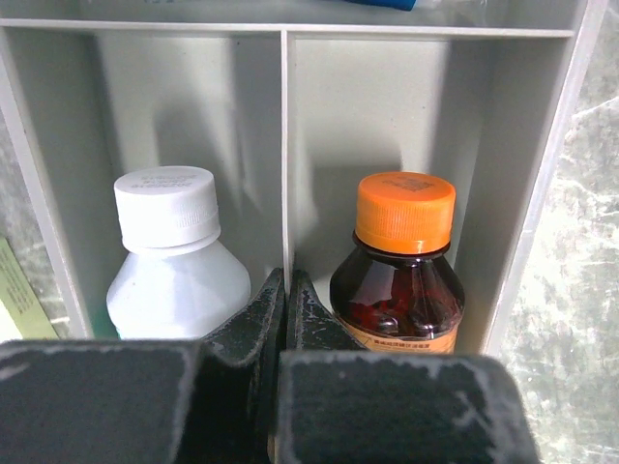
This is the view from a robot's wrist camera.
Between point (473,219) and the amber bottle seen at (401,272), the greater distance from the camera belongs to point (473,219).
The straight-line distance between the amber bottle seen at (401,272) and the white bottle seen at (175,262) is 6 cm.
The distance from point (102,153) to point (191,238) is 5 cm.
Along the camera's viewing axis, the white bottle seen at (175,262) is 11 cm out.
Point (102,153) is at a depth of 13 cm.
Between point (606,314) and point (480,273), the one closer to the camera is point (480,273).
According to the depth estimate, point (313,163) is 14 cm from the camera.
